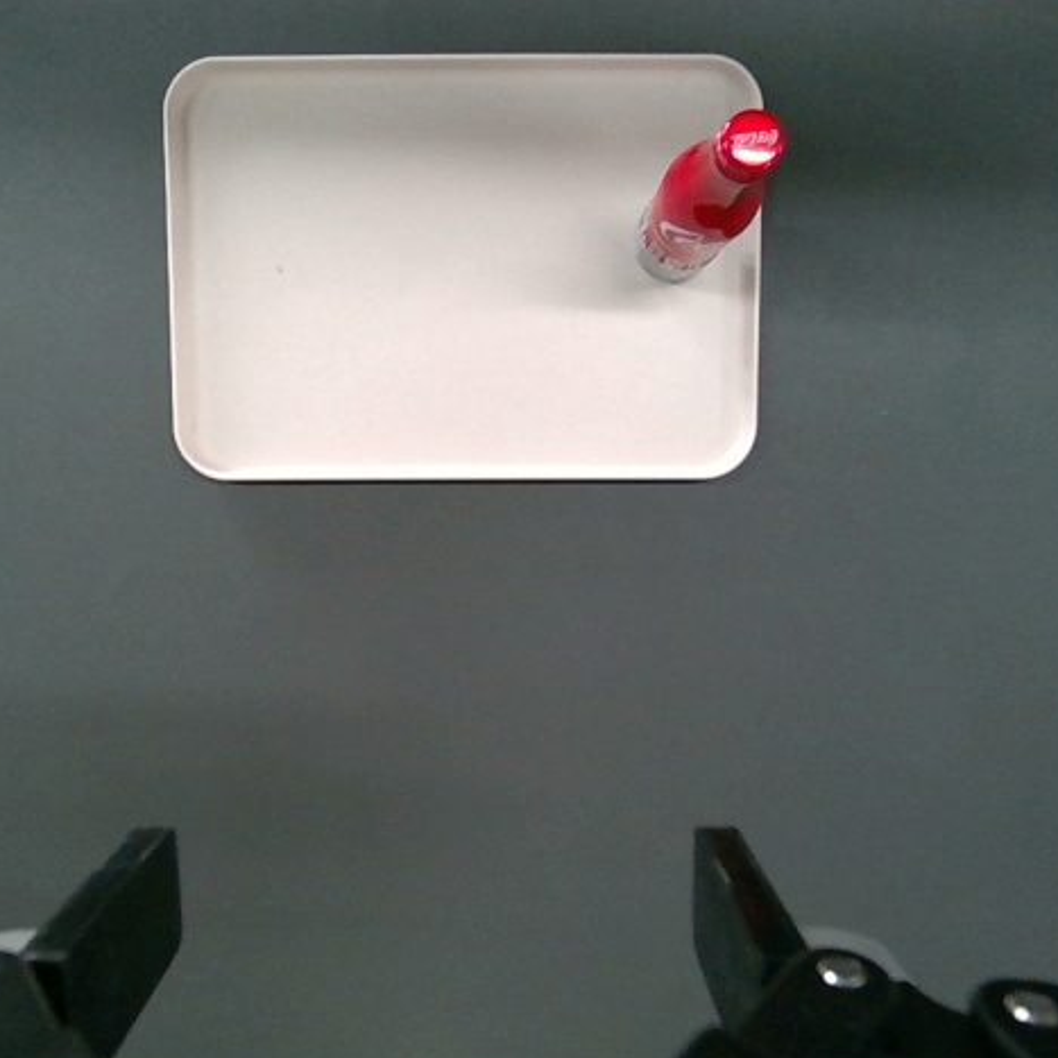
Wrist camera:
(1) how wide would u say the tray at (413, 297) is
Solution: About 0.264 m.
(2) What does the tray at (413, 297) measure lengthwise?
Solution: About 0.375 m.
